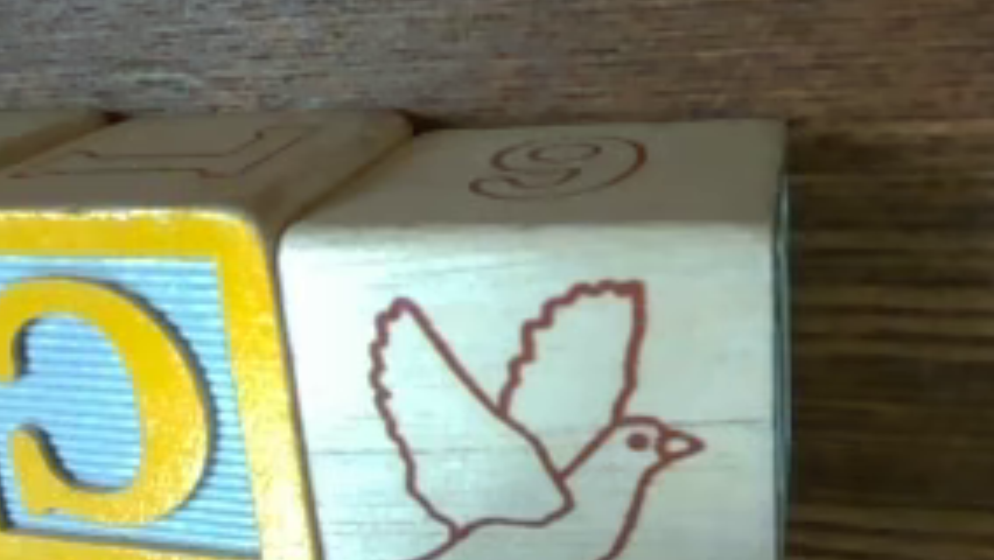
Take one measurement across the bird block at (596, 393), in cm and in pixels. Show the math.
Real span ≈ 3.0 cm
Edge pixels: (302, 393), (785, 393)
Span in the image = 785 − 302 = 483 px
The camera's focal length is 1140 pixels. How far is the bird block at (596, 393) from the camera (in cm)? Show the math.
Depth = focal length × real span / span in the image = 1140 × 3.0 / 483 = 7.1 cm
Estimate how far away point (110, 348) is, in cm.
7.6
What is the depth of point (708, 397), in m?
0.065
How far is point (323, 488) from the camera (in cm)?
7.4
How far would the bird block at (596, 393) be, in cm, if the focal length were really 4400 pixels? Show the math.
Depth = focal length × real span / span in the image = 4400 × 3.0 / 483 = 27.3 cm
